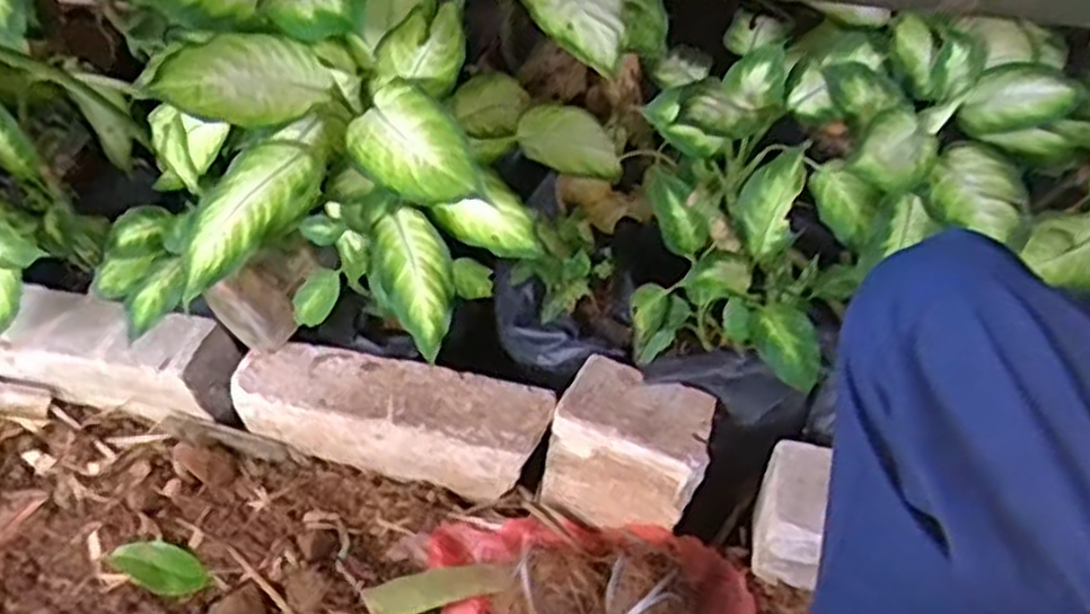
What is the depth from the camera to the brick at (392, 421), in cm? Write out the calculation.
Edges: (230, 382), (535, 450)
True size parallel to the image plane: about 31.2 cm
Size in pixels = sqrt((535 - 230)^2 + (450 - 382)^2) = 312 px
Focal length: about 890 px
Depth = focal length * true size / size in pixels = 890 * 31.2 / 312 = 89.0 cm
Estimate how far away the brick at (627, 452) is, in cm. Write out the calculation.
Edges: (551, 422), (704, 476)
True size parallel to the image plane: about 15.5 cm
Size in pixels = sqrt((704 - 551)^2 + (476 - 422)^2) = 162 px
Depth = focal length * true size / size in pixels = 890 * 15.5 / 162 = 85.2 cm
